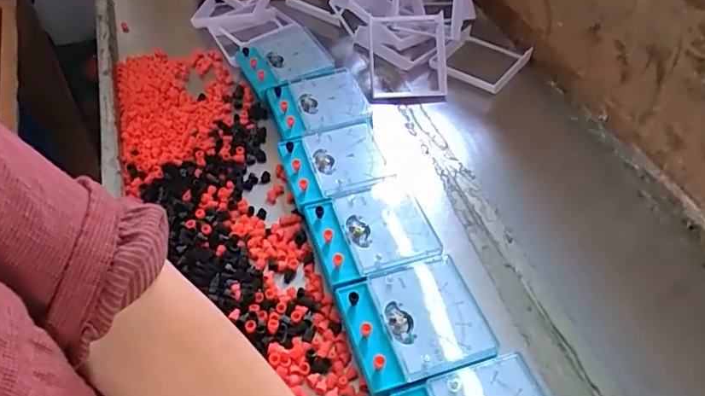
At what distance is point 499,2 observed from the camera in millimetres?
811

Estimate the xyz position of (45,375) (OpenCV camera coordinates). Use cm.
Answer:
(-12.9, 7.5, 20.9)

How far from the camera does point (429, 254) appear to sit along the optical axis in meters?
0.505

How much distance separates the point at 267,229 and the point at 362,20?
381 mm

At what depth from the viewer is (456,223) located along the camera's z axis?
22.90 inches

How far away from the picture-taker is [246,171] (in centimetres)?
60.9

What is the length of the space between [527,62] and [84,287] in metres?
0.705

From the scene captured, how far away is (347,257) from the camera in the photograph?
1.648 ft

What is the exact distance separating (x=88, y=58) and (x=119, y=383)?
1.927 metres

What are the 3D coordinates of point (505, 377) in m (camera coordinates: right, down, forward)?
(0.121, 0.144, 0.436)

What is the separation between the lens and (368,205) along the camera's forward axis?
1.780 feet

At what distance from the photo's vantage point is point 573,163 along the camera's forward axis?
0.693 meters

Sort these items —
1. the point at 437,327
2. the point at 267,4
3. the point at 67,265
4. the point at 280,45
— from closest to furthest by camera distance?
the point at 67,265, the point at 437,327, the point at 280,45, the point at 267,4

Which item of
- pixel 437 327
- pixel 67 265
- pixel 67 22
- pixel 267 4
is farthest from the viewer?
pixel 67 22

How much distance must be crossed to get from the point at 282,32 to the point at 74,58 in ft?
4.837

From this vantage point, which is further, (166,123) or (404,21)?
(404,21)

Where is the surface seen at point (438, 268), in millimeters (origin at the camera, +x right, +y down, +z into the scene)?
(79, 66, 500)

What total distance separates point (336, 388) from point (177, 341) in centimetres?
21.4

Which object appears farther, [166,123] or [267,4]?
[267,4]

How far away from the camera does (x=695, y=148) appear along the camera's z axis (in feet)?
1.816

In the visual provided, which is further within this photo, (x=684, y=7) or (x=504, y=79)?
(x=504, y=79)

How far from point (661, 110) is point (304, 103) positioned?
39.7cm

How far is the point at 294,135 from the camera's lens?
615 millimetres
